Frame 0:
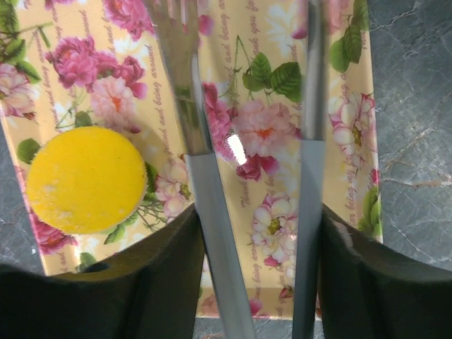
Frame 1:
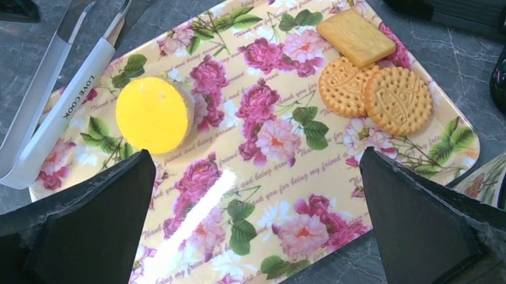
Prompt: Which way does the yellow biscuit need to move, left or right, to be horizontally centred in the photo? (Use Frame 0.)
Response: right

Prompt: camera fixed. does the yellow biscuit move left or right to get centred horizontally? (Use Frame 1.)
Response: left

